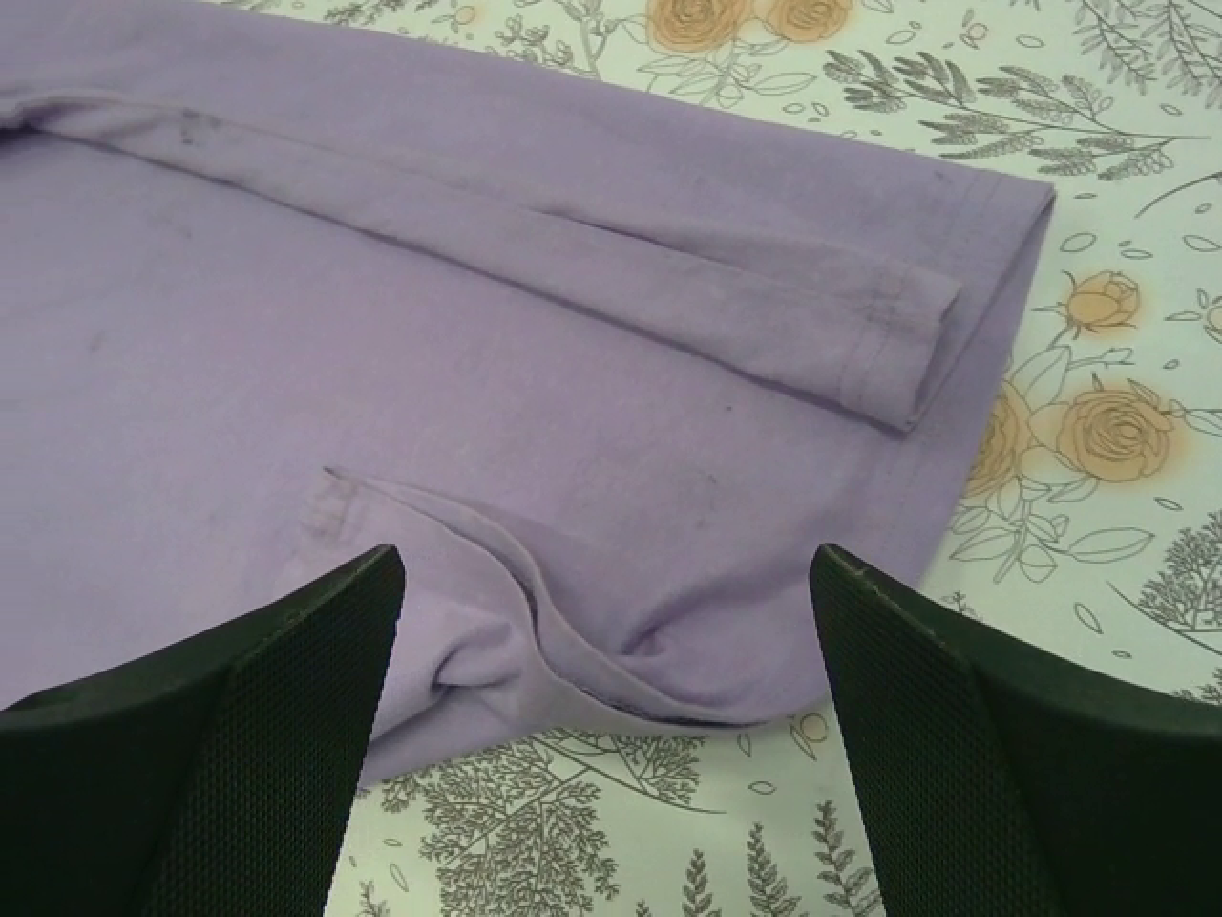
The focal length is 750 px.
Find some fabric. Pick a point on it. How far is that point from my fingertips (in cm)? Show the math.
Where the fingertips would meet: at (604, 563), depth ≈ 14.9 cm
Fabric: at (569, 344), depth ≈ 24.9 cm
Ahead = object depth − fingertip depth = 24.9 − 14.9 = 10.0 cm
Right of the fingertips ≈ -1.3 cm
Down from the fingertips ≈ -6.0 cm
Straight-line distance = √(ahead² + right² + down²) = √(10.0² + (-1.3)² + (-6.0)²) = 11.7 cm
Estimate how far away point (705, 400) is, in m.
0.233
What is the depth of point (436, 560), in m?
0.238
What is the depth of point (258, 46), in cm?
32.0
